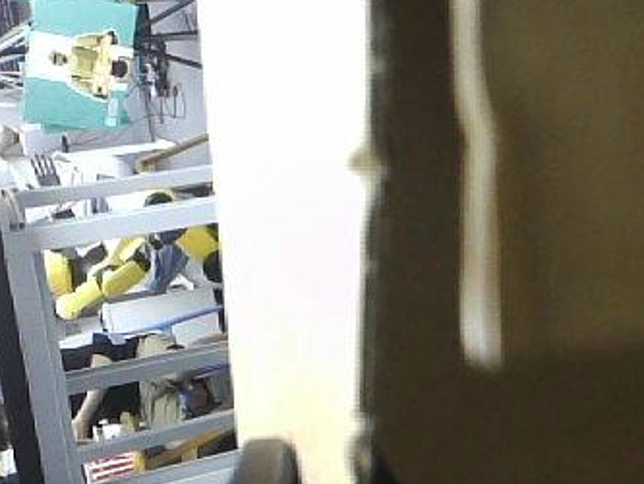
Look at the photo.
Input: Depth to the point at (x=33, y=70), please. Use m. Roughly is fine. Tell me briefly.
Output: The point at (x=33, y=70) sits 3.5 m from the camera.
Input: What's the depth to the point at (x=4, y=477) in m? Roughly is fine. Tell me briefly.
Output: Relative to the camera, the point at (x=4, y=477) sits at a depth of 2.3 m.
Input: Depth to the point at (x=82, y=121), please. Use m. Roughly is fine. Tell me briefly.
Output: Relative to the camera, the point at (x=82, y=121) sits at a depth of 3.6 m.
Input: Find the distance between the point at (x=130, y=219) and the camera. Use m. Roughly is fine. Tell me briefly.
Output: The point at (x=130, y=219) appears at a camera distance of 2.0 m.
